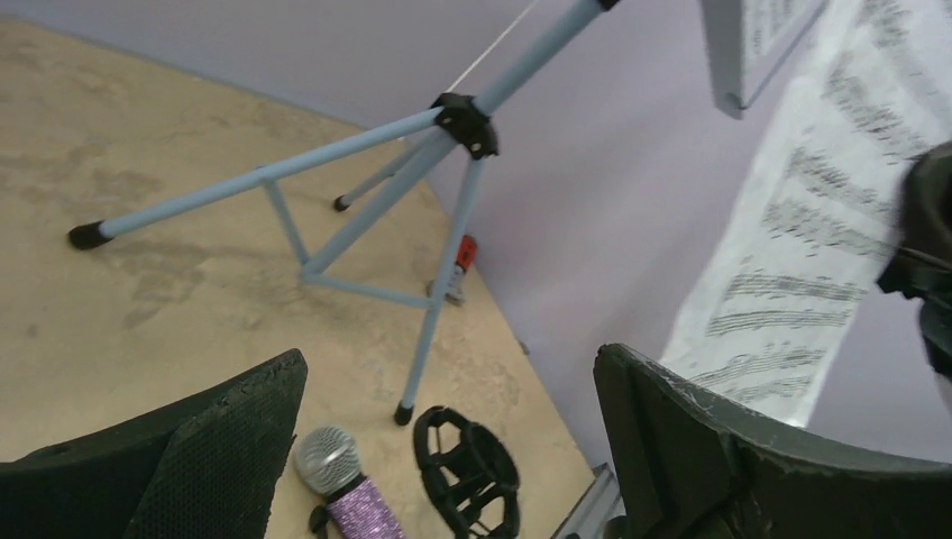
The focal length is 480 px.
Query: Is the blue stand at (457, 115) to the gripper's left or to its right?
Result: left
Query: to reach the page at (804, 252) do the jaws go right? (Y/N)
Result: Y
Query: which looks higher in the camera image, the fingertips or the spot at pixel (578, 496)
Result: the fingertips
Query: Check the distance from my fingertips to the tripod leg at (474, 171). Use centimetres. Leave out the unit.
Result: 28.4
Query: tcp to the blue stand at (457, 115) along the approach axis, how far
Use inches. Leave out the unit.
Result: 10.6
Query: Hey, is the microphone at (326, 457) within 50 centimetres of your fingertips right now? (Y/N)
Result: Y
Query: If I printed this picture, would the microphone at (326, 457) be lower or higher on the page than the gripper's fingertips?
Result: lower
